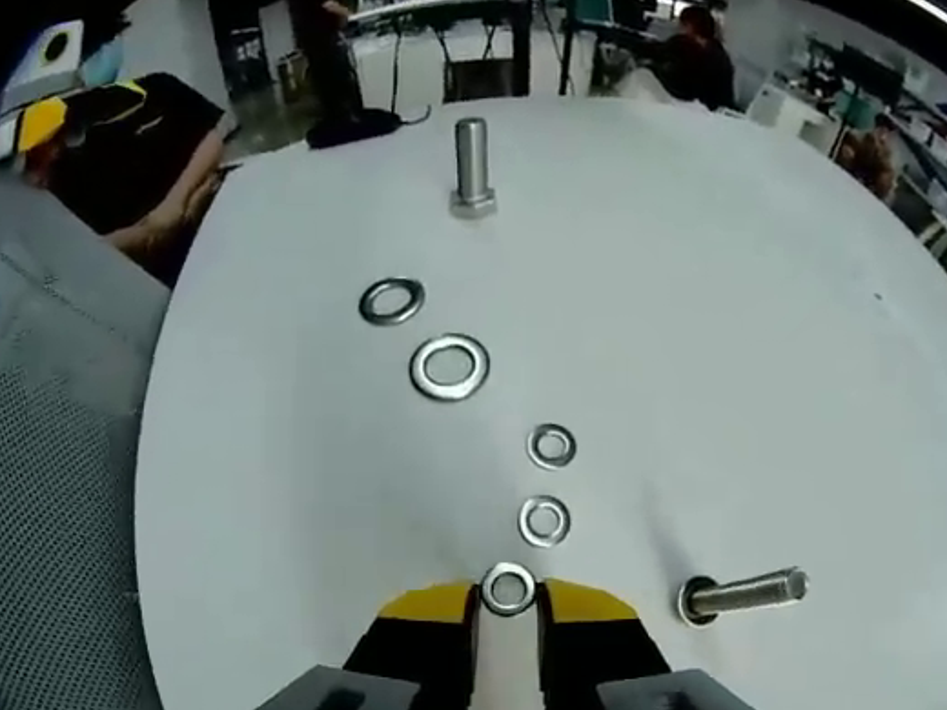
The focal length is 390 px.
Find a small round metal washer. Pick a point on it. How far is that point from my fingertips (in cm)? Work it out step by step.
Where the fingertips would meet: at (521, 570), depth ≈ 12.8 cm
Small round metal washer: at (461, 388), depth ≈ 17.0 cm
Forward = object depth − fingertip depth = 17.0 − 12.8 = 4.2 cm
Right of the fingertips ≈ -2.3 cm
Down from the fingertips ≈ -6.6 cm
Total distance = √(forward² + right² + down²) = √(4.2² + (-2.3)² + (-6.6)²) = 8.2 cm
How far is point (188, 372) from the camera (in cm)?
18.2
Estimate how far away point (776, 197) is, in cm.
29.8
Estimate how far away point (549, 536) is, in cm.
13.8
